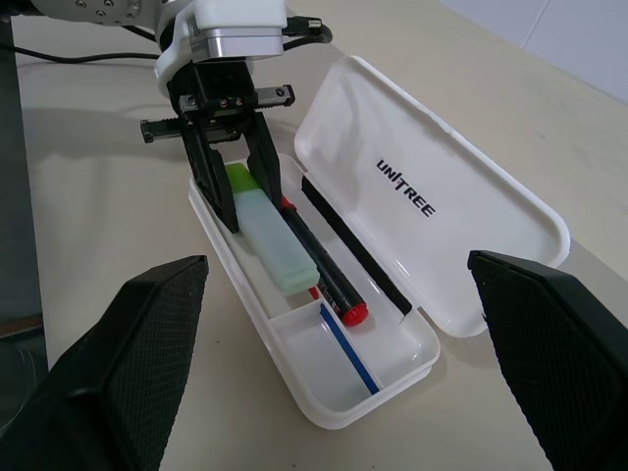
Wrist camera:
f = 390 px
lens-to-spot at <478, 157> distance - 22 cm
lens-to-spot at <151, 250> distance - 24 cm
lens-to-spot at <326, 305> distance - 23 cm
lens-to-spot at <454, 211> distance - 24 cm
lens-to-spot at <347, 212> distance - 30 cm
